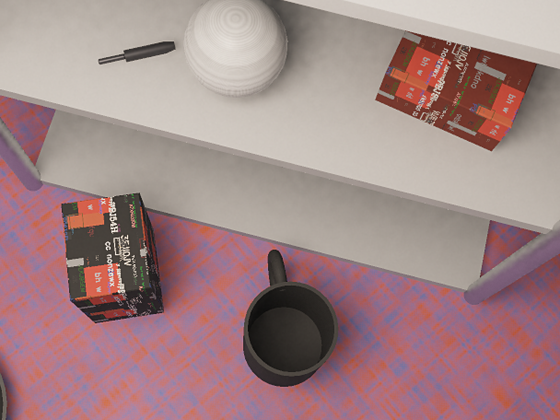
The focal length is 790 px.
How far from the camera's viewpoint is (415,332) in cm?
71.0

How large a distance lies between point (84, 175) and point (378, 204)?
0.890 ft

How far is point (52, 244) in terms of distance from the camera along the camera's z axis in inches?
28.20

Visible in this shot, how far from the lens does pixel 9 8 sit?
1.794 ft

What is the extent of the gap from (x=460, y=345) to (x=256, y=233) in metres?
0.209

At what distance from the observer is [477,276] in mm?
716

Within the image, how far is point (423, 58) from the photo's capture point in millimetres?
505

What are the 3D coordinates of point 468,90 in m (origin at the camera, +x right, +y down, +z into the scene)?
(0.119, -0.075, 0.500)

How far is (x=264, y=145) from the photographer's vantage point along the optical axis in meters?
0.527

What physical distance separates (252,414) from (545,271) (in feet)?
0.980

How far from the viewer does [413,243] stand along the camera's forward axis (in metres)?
0.722

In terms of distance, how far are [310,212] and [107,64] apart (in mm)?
258

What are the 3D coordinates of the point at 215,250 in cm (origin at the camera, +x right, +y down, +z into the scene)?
(-5.8, 3.7, 72.3)

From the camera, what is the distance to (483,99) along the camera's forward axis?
1.636ft

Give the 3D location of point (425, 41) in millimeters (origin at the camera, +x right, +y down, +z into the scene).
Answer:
(94, -108, 509)

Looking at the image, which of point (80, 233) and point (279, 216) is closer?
point (80, 233)

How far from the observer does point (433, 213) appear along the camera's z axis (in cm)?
73.2

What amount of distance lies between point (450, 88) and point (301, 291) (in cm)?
21.3

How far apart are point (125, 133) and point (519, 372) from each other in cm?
41.9
